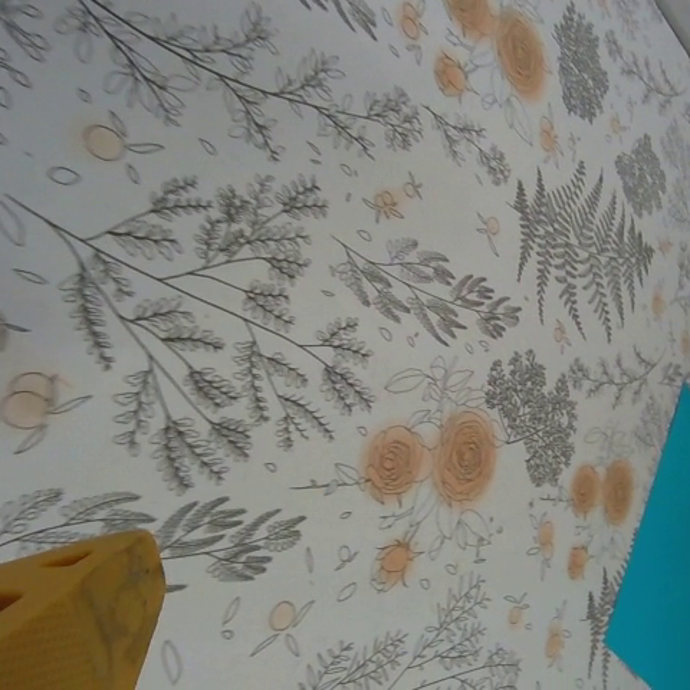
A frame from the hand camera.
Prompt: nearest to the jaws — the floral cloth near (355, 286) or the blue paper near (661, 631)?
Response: Comparing distances from the fingertips to the floral cloth near (355, 286) and to the blue paper near (661, 631), the shorter one belongs to the floral cloth.

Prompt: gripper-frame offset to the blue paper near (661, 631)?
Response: Measured from the fingertips in the tool frame, the blue paper near (661, 631) lies 6.5 inches to the right, 10.9 inches down and 7.9 inches forward.

